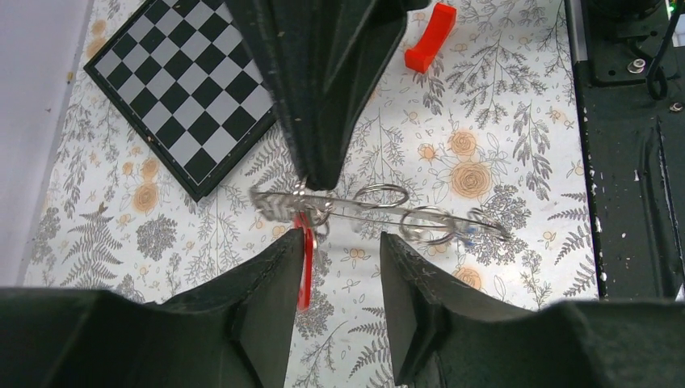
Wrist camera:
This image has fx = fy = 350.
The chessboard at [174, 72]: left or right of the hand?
left
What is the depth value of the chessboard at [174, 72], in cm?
47.6 centimetres
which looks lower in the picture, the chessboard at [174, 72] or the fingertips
the fingertips
